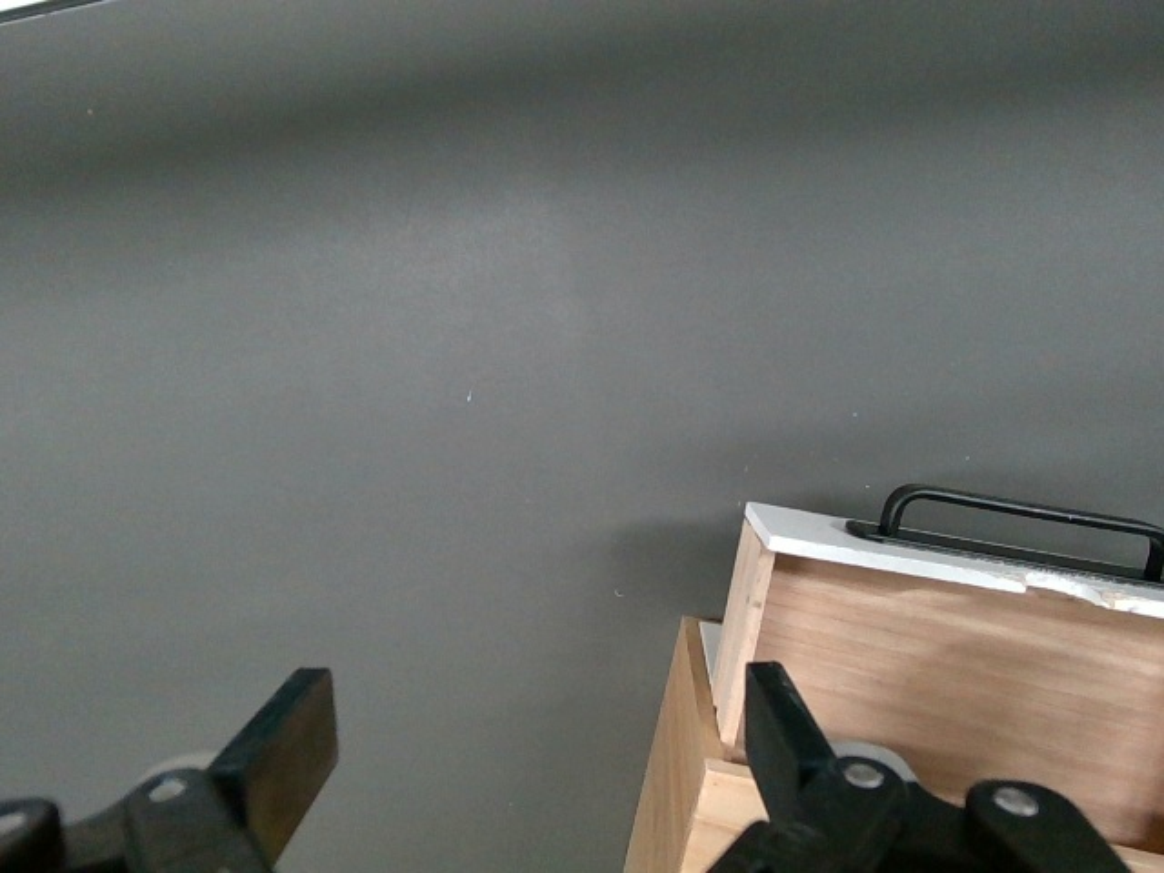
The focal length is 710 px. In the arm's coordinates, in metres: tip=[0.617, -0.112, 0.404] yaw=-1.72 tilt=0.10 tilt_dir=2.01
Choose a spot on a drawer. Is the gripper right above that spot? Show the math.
Drawer: at (946, 628)
Where the gripper would land: (616, 449)
Gap right in the picture ≈ 0.215 m
Gap up in the picture ≈ -0.102 m
Picture right, in the arm's axes = (cos(yaw), sin(yaw)) = (cos(-1.72), sin(-1.72)) = (-0.149, -0.989)
Picture up, in the arm's axes = (-sin(yaw), cos(yaw)) = (0.989, -0.149)
Move = gap right * picture right + gap up * picture up = 0.215 * (-0.149, -0.989) + (-0.102) * (0.989, -0.149) = (-0.133, -0.197) m
Target = tip + move = (0.617, -0.112) + (-0.133, -0.197) = (0.484, -0.309) m
Length of the move = sqrt((-0.133)^2 + (-0.197)^2) = 0.238 m
Lined up (within 0.02 m)? 0.238 >= 0.02, so no
